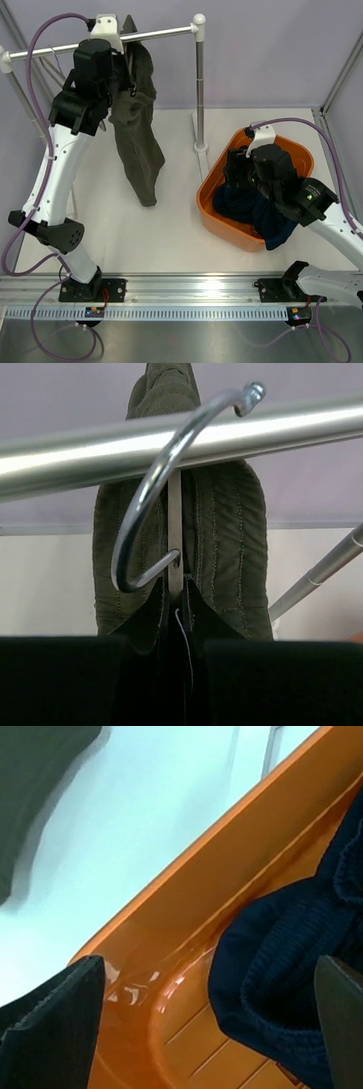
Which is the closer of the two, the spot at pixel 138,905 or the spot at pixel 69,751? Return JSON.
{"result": "spot at pixel 138,905"}

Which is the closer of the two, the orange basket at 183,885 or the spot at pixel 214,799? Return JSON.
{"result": "orange basket at 183,885"}

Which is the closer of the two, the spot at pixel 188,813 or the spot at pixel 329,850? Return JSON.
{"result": "spot at pixel 329,850"}

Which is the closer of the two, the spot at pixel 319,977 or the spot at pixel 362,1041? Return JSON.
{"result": "spot at pixel 362,1041"}

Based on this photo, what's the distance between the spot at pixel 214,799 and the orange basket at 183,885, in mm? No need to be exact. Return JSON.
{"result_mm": 189}

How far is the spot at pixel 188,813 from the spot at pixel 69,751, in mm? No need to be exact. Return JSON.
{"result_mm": 126}

